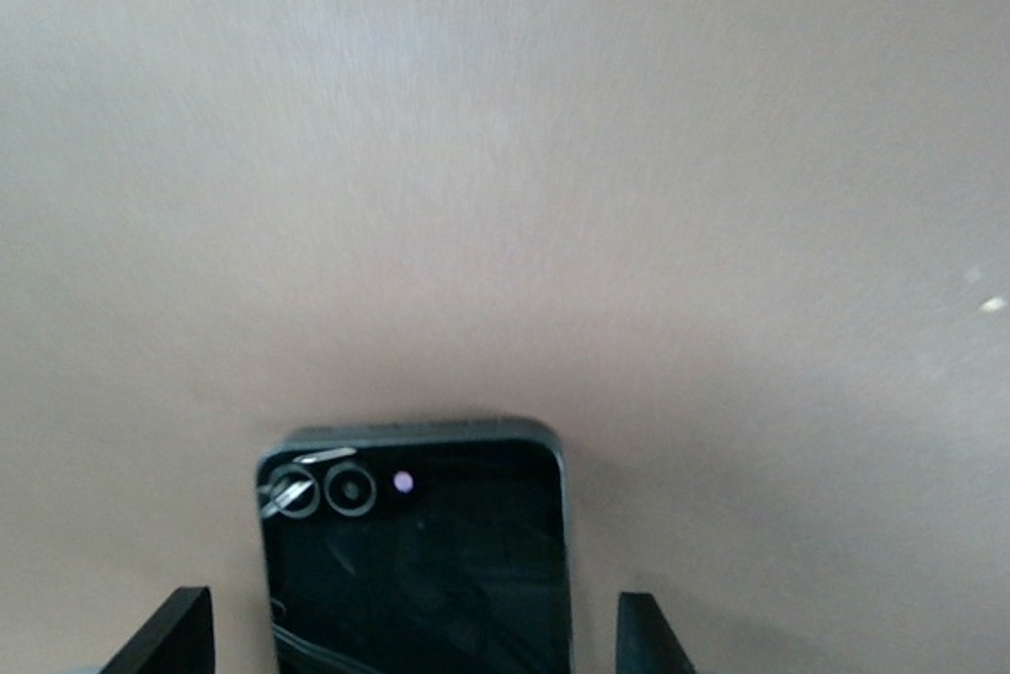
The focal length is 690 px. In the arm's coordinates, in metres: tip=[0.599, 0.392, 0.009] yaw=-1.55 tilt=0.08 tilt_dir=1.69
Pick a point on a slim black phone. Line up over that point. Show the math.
Slim black phone: pixel (416, 555)
Where the gripper would land: (421, 609)
Error right in the picture ≈ -0.001 m
Error up in the picture ≈ 0.015 m
Picture right, in the arm's axes = (cos(yaw), sin(yaw)) = (cos(-1.55), sin(-1.55)) = (0.021, -1.000)
Picture up, in the arm's axes = (-sin(yaw), cos(yaw)) = (1.000, 0.021)
Move = error right × picture right + error up × picture up = -0.001 × (0.021, -1.000) + 0.015 × (1.000, 0.021) = (0.015, 0.001) m
New position = tip + move = (0.599, 0.392) + (0.015, 0.001) = (0.614, 0.393) m
Length of the move = √(0.015² + 0.001²) = 0.015 m
Already lined up (within 0.02 m)? 0.015 < 0.02, so yes
